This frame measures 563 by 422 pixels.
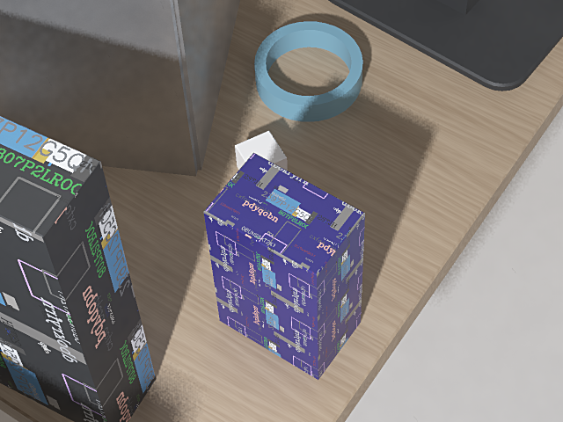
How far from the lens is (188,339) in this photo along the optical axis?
103.0 centimetres

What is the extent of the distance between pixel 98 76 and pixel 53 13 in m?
0.074

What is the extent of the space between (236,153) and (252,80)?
100 mm

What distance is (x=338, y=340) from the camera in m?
1.001

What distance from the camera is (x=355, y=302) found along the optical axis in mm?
992

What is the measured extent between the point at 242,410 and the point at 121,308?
15.9 centimetres

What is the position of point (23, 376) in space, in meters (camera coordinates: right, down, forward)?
(-0.193, 0.124, 0.969)

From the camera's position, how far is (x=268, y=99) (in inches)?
45.06

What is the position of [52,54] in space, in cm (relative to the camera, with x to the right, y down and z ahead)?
(-17.7, -12.1, 100.6)

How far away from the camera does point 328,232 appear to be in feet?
2.924

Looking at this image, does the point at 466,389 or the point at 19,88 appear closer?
the point at 19,88

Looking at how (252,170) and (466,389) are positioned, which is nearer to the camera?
(252,170)

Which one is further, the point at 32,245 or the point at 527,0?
the point at 527,0

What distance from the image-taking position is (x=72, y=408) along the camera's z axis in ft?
3.178

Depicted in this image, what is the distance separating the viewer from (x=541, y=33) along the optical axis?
46.45 inches

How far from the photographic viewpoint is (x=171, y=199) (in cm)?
110.5

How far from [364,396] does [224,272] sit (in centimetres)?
93.2
